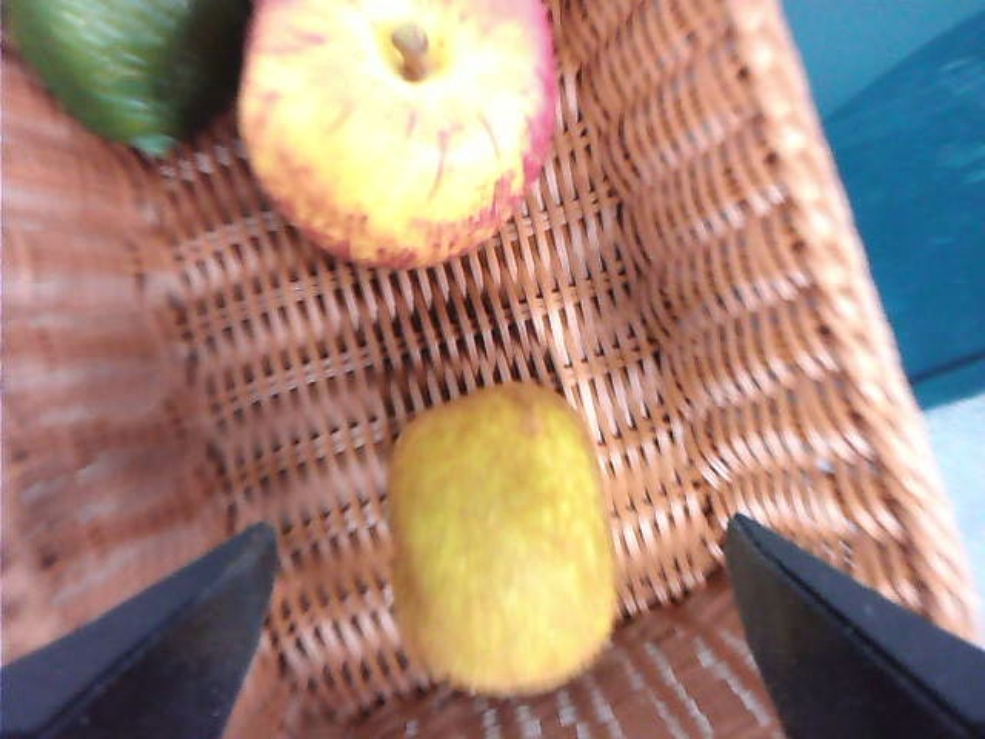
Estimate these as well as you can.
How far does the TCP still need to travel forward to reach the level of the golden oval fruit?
2.4 centimetres

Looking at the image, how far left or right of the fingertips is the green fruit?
8.8 centimetres to the left

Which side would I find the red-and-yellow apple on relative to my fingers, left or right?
left

